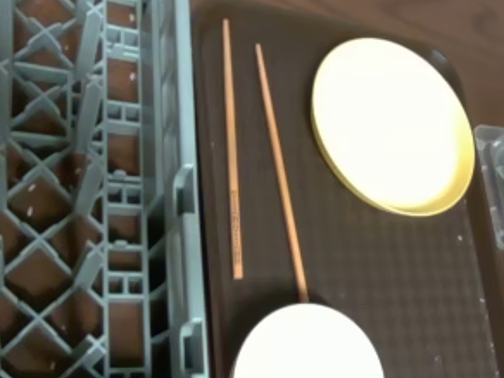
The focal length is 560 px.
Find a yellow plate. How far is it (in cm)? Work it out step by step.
Location: (390, 125)
Edges: (337, 46), (445, 209)
Apparent size = sqrt((445 - 337)^2 + (209 - 46)^2) = 196 px
Real size: about 18.5 cm
Depth = focal length * real size / apparent size = 560 * 18.5 / 196 = 52.9 cm
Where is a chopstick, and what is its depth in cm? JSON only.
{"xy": [271, 125], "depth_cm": 48.9}
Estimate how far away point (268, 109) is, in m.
0.492
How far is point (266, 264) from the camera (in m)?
0.456
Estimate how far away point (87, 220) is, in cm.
39.3
